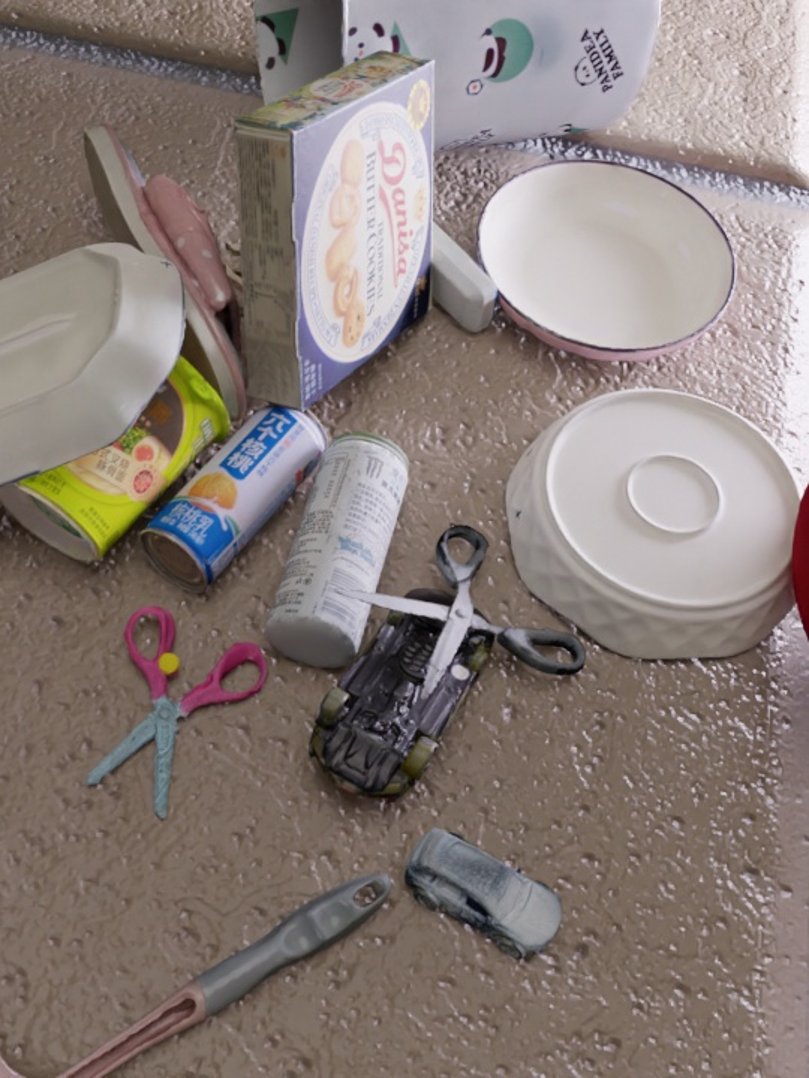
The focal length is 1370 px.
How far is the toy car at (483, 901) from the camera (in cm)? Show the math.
Edge pixels: (411, 852), (556, 934)
Actual span parallel to the image plane ≈ 9.2 cm
Apparent span = √((556 - 411)² + (934 - 852)²) = 167 px
Distance from the camera = focal length · actual span / apparent span = 1370 · 9.2 / 167 = 75.5 cm
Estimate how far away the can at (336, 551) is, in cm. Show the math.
Edge pixels: (378, 436), (302, 664)
Actual span parallel to the image plane ≈ 15.0 cm
Apparent span = √((378 - 302)² + (664 - 436)²) = 240 px
Distance from the camera = focal length · actual span / apparent span = 1370 · 15.0 / 240 = 85.6 cm
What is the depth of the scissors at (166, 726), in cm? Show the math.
Edge pixels: (229, 647), (162, 819)
Actual span parallel to the image plane ≈ 11.0 cm
Apparent span = √((229 - 162)² + (819 - 647)²) = 185 px
Distance from the camera = focal length · actual span / apparent span = 1370 · 11.0 / 185 = 81.5 cm
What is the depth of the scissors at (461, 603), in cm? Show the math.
Edge pixels: (454, 525), (561, 675)
Actual span parallel to the image plane ≈ 11.1 cm
Apparent span = √((561 - 454)² + (675 - 525)²) = 184 px
Distance from the camera = focal length · actual span / apparent span = 1370 · 11.1 / 184 = 82.6 cm
